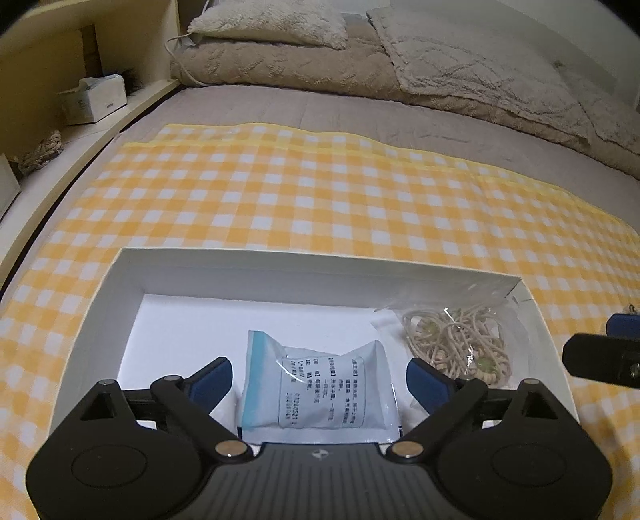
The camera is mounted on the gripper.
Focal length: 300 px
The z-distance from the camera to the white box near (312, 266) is 19.6 centimetres.
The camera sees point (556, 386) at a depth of 15.8 centimetres.
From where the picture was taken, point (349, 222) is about 29.4 centimetres away.
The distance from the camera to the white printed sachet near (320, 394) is 16.0 centimetres.
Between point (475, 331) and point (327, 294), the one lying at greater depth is point (327, 294).
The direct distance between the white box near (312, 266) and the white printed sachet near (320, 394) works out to 8.2 centimetres.
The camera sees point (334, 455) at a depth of 5.7 centimetres.
